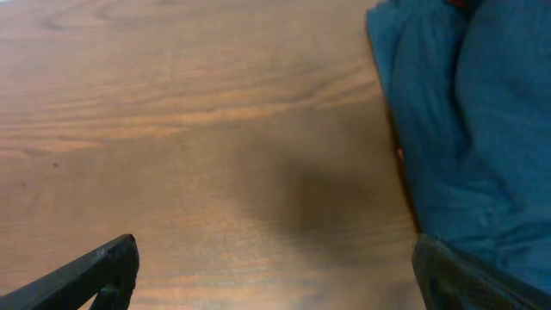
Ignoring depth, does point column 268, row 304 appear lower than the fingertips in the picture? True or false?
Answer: True
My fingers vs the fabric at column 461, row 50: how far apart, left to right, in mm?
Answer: Right 184mm
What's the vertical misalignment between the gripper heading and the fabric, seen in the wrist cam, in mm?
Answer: Up 51mm
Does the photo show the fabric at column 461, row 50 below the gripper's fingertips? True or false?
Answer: False
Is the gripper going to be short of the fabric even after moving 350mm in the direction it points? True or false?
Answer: False
